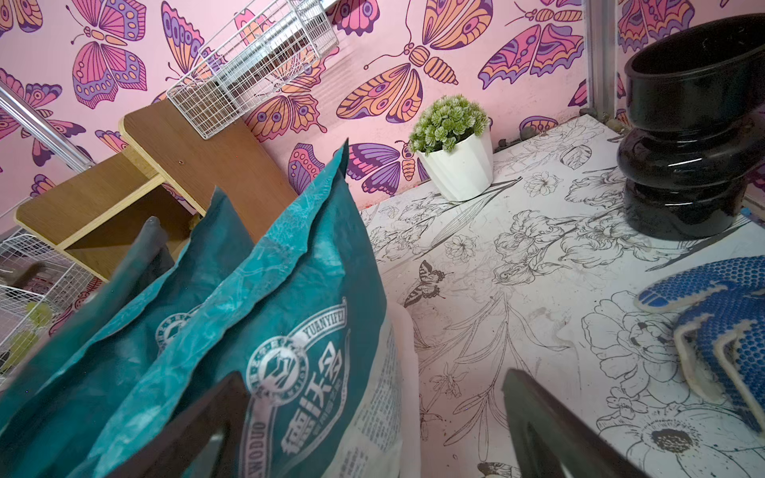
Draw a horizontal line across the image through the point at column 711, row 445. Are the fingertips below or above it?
The fingertips appear above the point at column 711, row 445 in the image.
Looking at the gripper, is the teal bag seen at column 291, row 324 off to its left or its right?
I'm going with left.
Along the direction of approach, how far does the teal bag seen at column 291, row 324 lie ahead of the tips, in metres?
Around 0.031 metres forward.
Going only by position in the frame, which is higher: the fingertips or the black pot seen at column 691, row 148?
In the frame, the black pot seen at column 691, row 148 appears higher than the fingertips.
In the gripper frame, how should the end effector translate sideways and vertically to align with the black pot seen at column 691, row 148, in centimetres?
It's 29.6 centimetres to the right and 4.3 centimetres up in the gripper's frame.
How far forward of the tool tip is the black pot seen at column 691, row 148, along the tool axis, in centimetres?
Looks like 19.9 centimetres.
